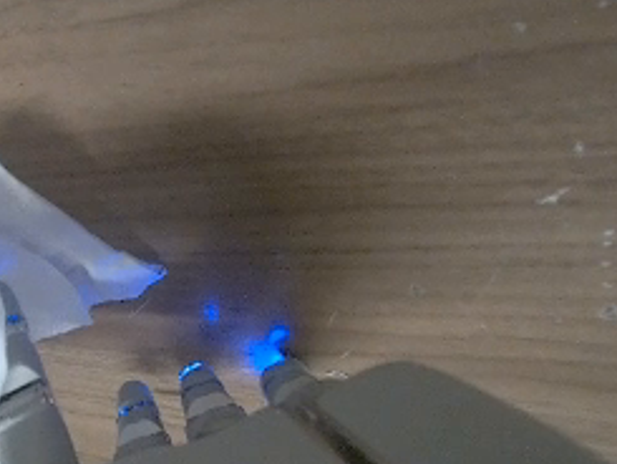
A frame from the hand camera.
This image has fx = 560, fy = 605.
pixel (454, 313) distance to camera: 6.7 in
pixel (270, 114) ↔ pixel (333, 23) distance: 0.9 in
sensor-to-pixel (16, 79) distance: 5.8 in
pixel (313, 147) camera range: 5.9 in
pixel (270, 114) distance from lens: 5.7 in
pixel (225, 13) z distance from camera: 5.3 in
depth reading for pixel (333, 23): 5.3 in
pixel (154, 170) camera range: 6.2 in
